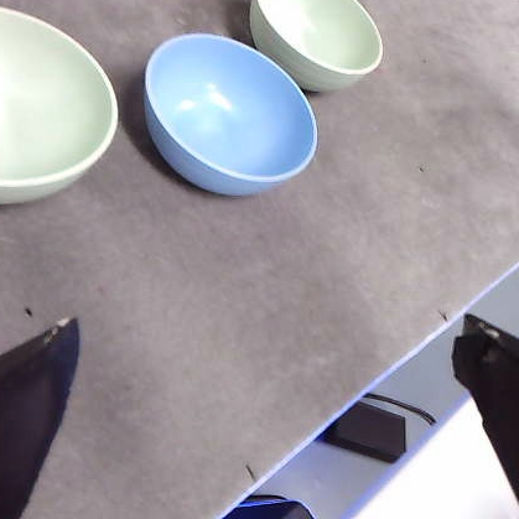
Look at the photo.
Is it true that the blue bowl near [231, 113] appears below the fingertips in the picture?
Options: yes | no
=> no
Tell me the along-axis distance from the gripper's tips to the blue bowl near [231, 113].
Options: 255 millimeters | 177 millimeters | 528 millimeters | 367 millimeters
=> 367 millimeters
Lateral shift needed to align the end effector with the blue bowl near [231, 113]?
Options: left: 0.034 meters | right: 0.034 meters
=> left: 0.034 meters
